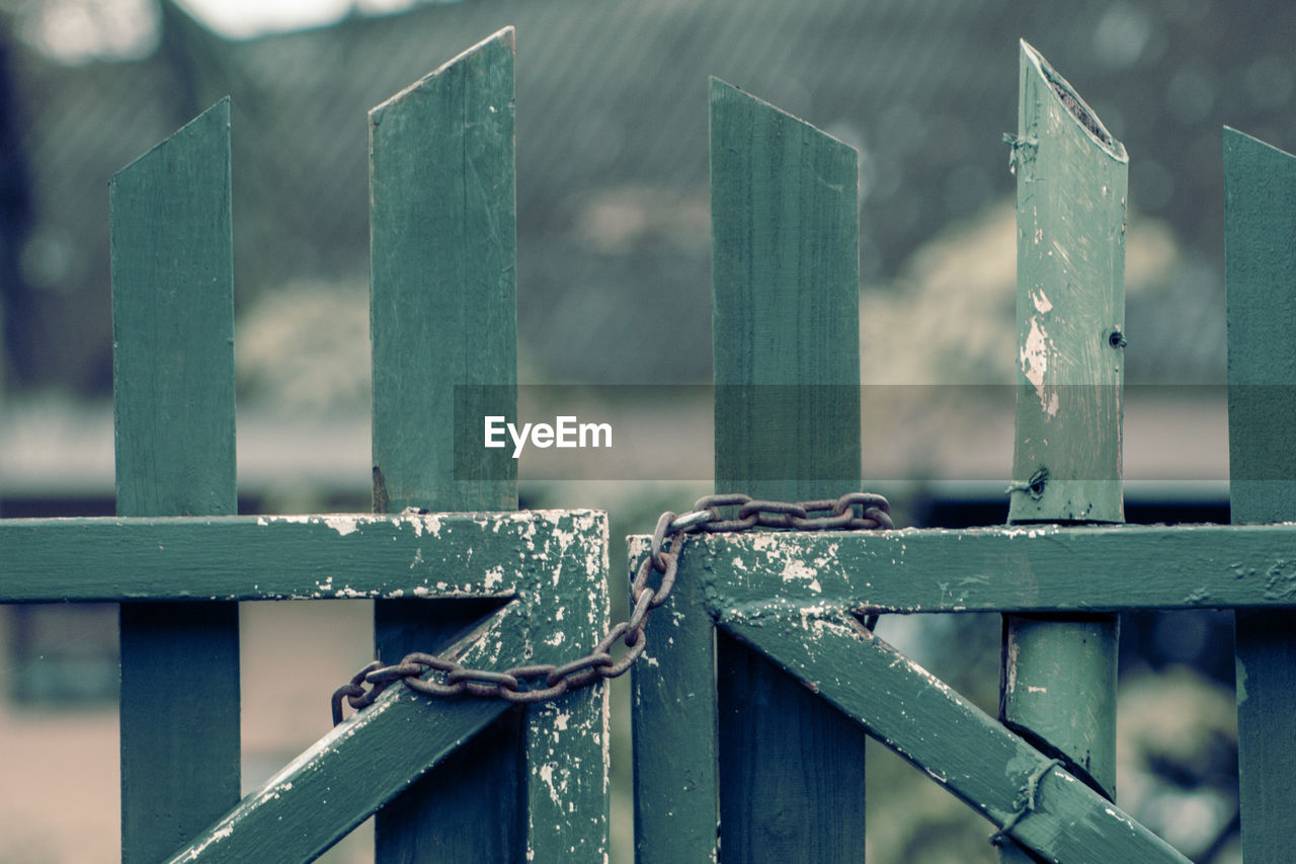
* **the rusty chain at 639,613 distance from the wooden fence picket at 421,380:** 20.4 cm
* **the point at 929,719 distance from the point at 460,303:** 38.6 cm
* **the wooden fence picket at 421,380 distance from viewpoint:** 94.7 cm
